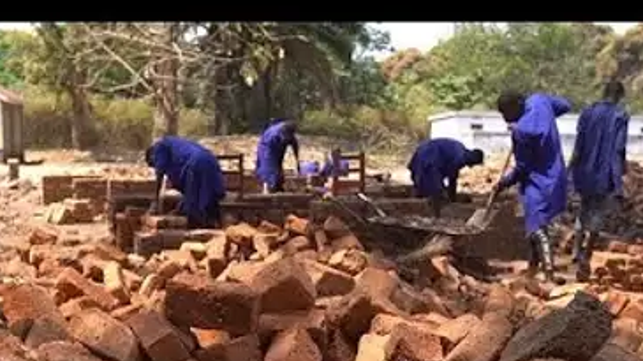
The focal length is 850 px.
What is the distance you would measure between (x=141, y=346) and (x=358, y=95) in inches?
1476

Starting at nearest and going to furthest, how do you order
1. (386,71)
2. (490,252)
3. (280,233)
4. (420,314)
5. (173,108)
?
(420,314), (280,233), (490,252), (173,108), (386,71)

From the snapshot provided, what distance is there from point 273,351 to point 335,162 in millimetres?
7610

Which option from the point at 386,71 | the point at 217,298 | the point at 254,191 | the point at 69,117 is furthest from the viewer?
the point at 386,71

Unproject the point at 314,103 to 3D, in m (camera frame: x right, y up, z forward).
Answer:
(-0.32, 3.31, 36.64)

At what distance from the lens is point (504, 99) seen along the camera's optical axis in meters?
6.52

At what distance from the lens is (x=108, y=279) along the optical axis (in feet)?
14.5

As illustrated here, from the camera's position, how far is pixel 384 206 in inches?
305

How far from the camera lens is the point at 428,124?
35075mm

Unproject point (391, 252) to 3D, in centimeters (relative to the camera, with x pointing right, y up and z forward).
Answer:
(54, -56, 657)

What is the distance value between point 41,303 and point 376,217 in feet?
11.8

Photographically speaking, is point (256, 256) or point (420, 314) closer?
point (420, 314)

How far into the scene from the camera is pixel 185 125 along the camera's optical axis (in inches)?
1249

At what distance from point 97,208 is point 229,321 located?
8.50 meters

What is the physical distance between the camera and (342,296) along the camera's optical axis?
3.84 m

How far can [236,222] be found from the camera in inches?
283

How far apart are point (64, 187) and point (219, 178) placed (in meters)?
6.93

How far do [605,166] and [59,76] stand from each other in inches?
914

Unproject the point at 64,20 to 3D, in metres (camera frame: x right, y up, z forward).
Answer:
(-0.55, 0.35, 1.81)

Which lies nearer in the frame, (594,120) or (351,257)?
(351,257)

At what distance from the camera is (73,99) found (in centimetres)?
2946

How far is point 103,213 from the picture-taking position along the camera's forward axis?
11275mm

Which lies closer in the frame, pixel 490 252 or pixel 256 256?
pixel 256 256
